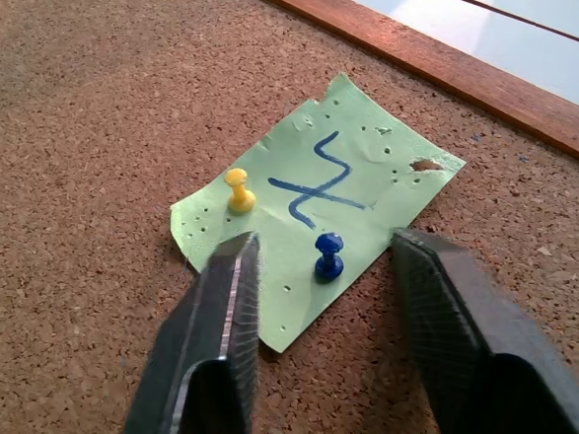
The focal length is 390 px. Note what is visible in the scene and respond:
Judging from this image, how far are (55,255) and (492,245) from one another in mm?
123

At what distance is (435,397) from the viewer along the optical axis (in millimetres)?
82

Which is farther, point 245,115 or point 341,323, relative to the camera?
point 245,115

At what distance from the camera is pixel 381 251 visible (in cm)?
10.6

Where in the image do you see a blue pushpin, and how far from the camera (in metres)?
[329,256], 0.097 metres

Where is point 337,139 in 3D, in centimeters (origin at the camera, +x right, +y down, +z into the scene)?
(1.5, -2.5, 12.5)

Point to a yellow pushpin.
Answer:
(239, 190)

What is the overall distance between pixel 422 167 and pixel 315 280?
0.160 ft

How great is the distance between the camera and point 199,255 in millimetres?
107

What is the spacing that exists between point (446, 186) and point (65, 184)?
11.8cm

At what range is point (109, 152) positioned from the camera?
0.13 m

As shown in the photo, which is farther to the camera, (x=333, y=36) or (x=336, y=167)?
(x=333, y=36)

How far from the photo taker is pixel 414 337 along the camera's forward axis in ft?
0.30

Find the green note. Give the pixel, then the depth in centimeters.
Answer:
(361, 166), 11.9 centimeters

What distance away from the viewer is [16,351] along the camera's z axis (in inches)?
3.77

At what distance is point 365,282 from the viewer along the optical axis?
102mm

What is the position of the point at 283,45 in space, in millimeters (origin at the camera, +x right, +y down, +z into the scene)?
(-2, -66, 151)

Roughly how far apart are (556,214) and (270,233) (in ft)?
0.26

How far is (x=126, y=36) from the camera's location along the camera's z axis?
0.519ft
